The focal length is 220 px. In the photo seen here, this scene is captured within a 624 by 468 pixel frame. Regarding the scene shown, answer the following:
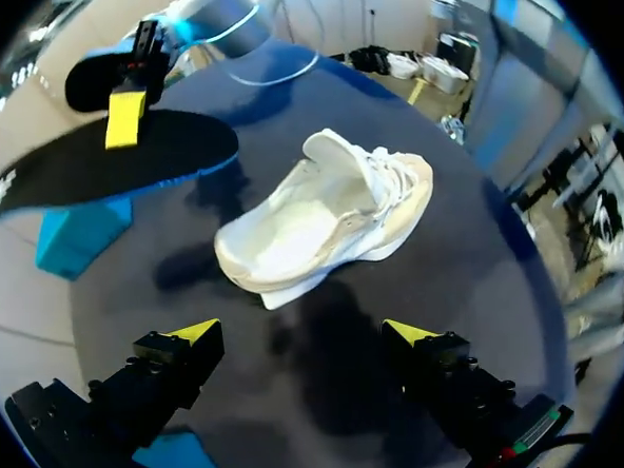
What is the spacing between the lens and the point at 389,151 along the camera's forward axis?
0.35m

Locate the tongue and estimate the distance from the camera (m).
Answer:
(332, 152), 0.183 m

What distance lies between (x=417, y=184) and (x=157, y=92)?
300 millimetres

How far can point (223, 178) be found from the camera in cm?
35.9

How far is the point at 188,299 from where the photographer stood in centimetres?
27.8

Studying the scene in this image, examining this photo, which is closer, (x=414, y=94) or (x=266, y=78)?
(x=266, y=78)

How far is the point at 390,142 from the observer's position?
0.35 meters

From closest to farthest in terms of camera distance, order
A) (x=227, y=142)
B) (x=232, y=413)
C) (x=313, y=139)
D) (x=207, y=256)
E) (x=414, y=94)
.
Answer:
(x=227, y=142) → (x=313, y=139) → (x=232, y=413) → (x=207, y=256) → (x=414, y=94)

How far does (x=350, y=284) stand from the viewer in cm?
26.9

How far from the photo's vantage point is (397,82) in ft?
5.38

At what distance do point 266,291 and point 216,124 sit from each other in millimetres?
154

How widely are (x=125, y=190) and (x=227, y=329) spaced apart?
23.3 cm

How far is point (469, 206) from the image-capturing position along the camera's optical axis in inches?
11.48

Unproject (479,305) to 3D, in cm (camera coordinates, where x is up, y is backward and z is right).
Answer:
(-9.6, -23.4, 23.3)

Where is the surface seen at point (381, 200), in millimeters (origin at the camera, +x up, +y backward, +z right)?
(29, -189, 61)

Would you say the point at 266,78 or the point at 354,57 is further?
the point at 354,57

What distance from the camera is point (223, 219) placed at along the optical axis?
12.76 inches

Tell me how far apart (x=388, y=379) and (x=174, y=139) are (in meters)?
0.31
